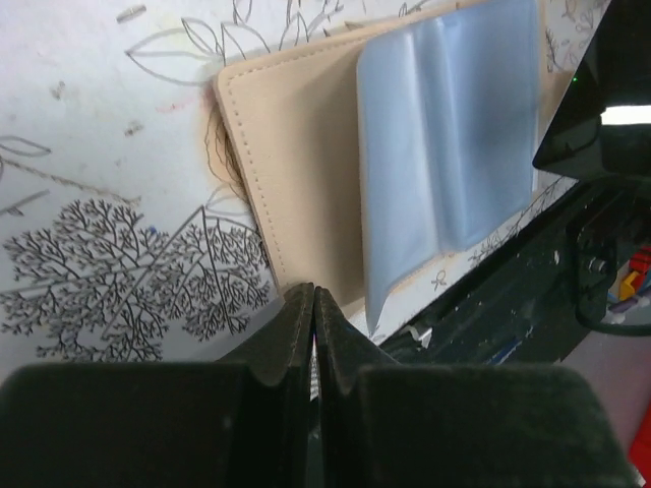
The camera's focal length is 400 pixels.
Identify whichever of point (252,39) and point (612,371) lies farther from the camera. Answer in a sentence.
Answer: Between point (612,371) and point (252,39), the one that lies farther from the camera is point (612,371).
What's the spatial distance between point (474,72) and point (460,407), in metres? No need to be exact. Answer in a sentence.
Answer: The direct distance between point (474,72) and point (460,407) works out to 0.15 metres.
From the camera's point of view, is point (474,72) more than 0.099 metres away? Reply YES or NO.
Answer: YES
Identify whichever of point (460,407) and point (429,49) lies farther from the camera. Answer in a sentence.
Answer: Between point (460,407) and point (429,49), the object deeper in the scene is point (429,49).
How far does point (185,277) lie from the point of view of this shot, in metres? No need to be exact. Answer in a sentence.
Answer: Point (185,277) lies at roughly 0.13 metres from the camera.
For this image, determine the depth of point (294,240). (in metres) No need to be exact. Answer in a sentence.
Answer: The distance between the lens and point (294,240) is 0.14 metres.
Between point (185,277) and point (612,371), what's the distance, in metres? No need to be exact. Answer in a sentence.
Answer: Point (185,277) and point (612,371) are 0.42 metres apart.
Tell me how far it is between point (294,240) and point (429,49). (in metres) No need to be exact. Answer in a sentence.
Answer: The actual distance between point (294,240) and point (429,49) is close to 0.08 metres.
